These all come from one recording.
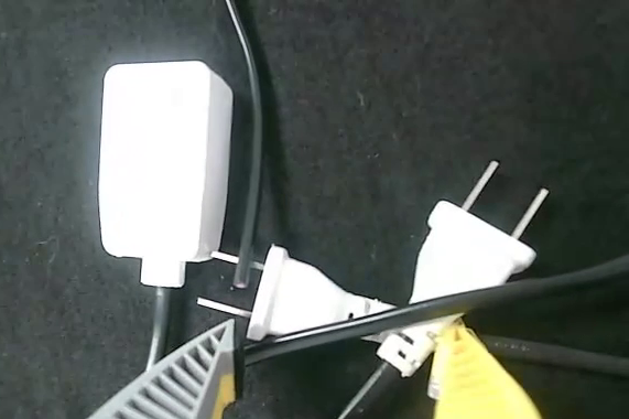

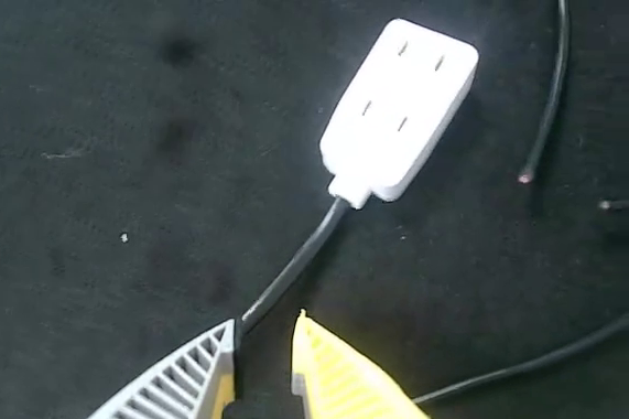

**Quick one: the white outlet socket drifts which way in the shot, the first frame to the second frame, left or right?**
right

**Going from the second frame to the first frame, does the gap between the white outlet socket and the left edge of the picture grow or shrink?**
shrink

